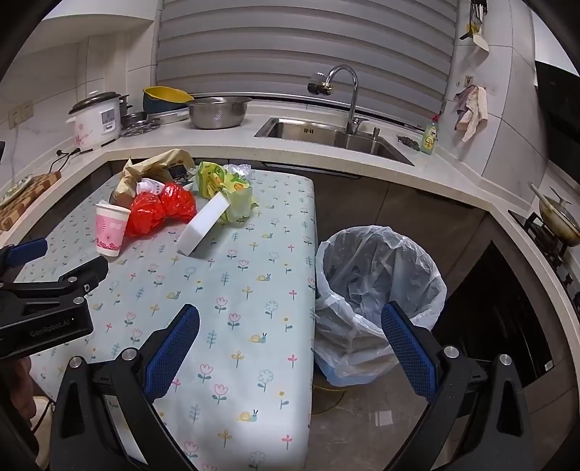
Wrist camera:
[request] Tell me the distance from the viewpoint to pixel <227, 129>. Give it in cm.
[reply] 74.3cm
[request] which one closer to camera, pixel <381, 366> or pixel <408, 313>?
[reply] Pixel <381, 366>
[request] Can you tell how far pixel <342, 421> is from the camera, in cm?
[reply] 71.0cm
[request] Check which of pixel <289, 334> and pixel <308, 175> is farther from the camera.
[reply] Pixel <308, 175>
